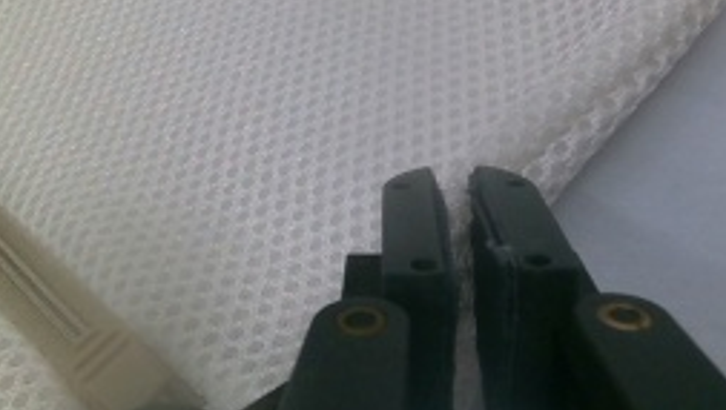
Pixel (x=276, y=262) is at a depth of 11.9 cm.
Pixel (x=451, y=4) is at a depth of 15.2 cm.
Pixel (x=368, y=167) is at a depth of 12.8 cm.
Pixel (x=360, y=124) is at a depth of 13.7 cm.
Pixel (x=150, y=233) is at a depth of 13.3 cm.
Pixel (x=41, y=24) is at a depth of 18.6 cm.
